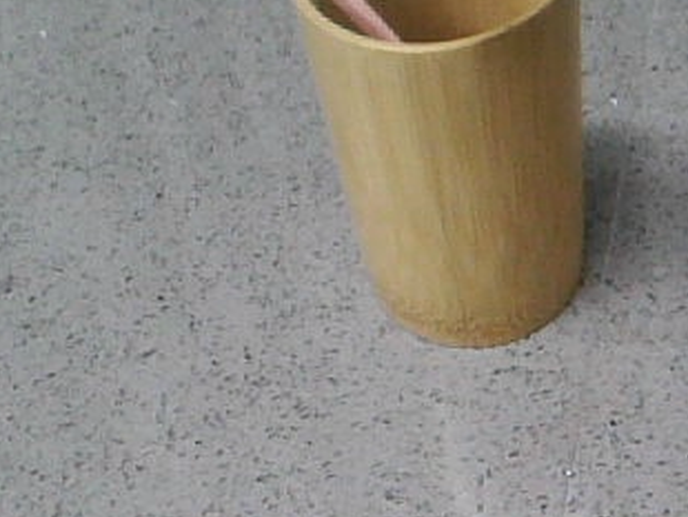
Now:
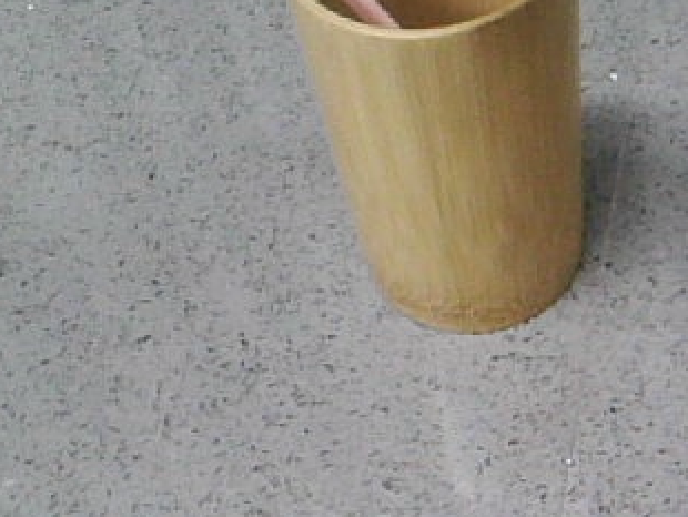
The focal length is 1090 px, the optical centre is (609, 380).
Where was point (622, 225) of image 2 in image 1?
[622, 243]
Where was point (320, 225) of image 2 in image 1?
[324, 243]
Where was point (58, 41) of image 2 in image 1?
[70, 66]
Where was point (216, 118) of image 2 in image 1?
[223, 140]
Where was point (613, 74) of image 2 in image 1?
[613, 99]
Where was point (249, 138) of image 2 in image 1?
[256, 160]
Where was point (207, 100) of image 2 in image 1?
[215, 123]
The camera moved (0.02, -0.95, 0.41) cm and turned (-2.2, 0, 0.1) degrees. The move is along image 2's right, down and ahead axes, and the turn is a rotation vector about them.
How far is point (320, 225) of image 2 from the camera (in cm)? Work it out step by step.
Match in image 1: (324, 243)
Lens distortion: small
Corrected for the turn = (324, 243) rotated by (2.2, 0, -0.1) degrees = (322, 201)
Shift in y = 201 − 225 = -24 px
Pixels from centre = 201 − 380 = -179 px
Depth = (focal length × move down − pixels from centre × move ahead) / shift = (1090 × (-0.95) − (-179) × 0.41) / (-24) = (-1035.5 − (-73.39)) / (-24) = -962.11 / (-24) = 40.1 cm
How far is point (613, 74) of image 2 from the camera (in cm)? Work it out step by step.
Match in image 1: (613, 99)
Lens distortion: small
Corrected for the turn = (613, 99) rotated by (2.2, 0, -0.1) degrees = (613, 54)
Shift in y = 54 − 74 = -20 px
Pixels from centre = 54 − 380 = -326 px
Depth = (focal length × move down − pixels from centre × move ahead) / shift = (1090 × (-0.95) − (-326) × 0.41) / (-20) = (-1035.5 − (-133.66)) / (-20) = -901.84 / (-20) = 45.1 cm
